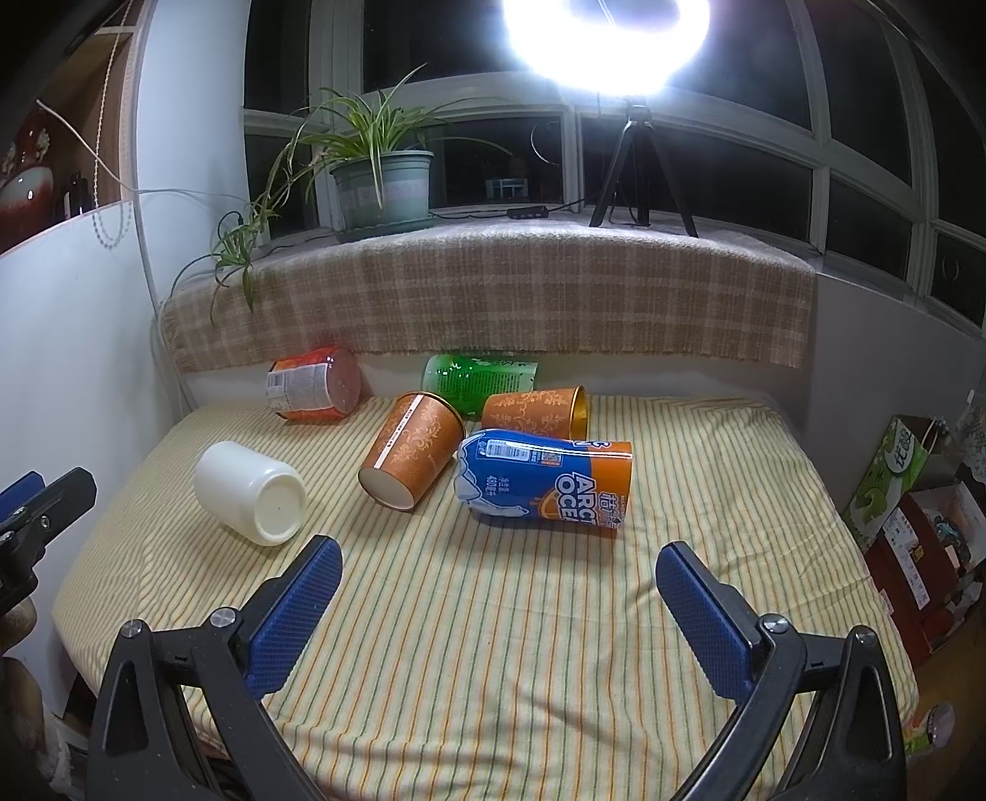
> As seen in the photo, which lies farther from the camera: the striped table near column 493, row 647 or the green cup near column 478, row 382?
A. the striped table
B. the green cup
B
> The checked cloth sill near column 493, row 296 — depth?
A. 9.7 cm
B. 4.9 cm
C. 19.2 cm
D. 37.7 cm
D
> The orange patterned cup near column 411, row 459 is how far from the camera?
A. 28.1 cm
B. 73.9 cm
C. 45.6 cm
A
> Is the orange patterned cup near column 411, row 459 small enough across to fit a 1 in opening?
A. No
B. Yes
A
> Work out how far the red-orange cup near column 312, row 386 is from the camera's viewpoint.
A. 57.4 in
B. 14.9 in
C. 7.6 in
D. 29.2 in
B
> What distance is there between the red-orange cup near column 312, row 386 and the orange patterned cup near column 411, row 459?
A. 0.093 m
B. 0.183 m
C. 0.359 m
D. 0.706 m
B
